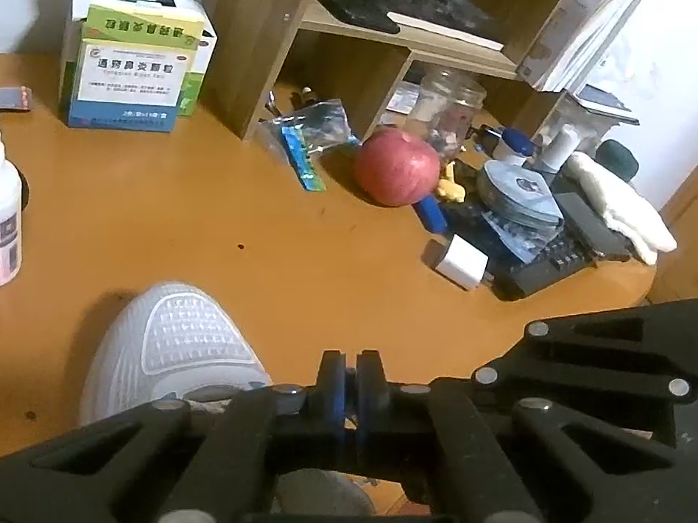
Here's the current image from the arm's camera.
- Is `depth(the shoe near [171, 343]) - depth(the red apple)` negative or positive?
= negative
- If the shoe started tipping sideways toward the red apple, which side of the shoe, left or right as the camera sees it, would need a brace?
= right
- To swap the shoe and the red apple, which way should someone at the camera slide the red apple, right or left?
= left
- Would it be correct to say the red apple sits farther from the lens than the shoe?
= yes
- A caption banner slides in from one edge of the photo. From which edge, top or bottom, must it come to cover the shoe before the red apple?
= bottom
